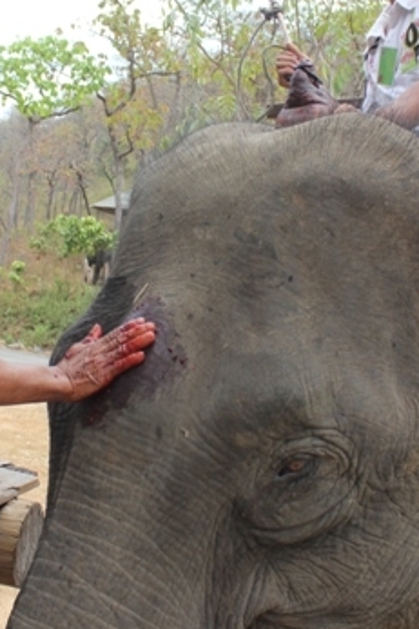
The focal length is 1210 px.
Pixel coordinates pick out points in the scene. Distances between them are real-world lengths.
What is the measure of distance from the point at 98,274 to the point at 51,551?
20.6 meters

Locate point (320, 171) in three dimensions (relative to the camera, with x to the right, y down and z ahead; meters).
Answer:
(0.22, -0.28, 2.36)

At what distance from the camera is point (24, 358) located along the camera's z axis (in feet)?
55.1

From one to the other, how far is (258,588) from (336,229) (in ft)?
2.26

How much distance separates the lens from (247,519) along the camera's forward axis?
223 centimetres

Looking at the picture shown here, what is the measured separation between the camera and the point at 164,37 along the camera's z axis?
1892 centimetres

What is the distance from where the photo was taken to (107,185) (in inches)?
1449

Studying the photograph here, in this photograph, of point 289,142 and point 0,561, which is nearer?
point 289,142

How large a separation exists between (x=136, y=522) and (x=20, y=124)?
4368 centimetres

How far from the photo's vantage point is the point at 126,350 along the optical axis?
7.17 ft

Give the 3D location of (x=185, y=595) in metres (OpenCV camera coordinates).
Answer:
(-0.04, 0.49, 2.16)

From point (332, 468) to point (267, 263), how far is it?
396 millimetres

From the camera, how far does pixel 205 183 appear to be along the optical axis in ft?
7.97

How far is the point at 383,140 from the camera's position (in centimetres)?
240

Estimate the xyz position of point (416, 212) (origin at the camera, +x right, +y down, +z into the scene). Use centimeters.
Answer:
(40, -20, 233)

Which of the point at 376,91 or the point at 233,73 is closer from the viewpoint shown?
the point at 376,91

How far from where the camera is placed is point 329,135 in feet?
7.93

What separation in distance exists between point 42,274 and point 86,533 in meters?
21.6

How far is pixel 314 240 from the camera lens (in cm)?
230

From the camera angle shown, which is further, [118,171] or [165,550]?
[118,171]

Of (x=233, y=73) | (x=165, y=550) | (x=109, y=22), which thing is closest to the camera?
(x=165, y=550)

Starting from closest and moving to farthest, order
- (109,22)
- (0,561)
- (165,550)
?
(165,550) → (0,561) → (109,22)

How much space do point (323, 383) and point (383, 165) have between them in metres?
0.47
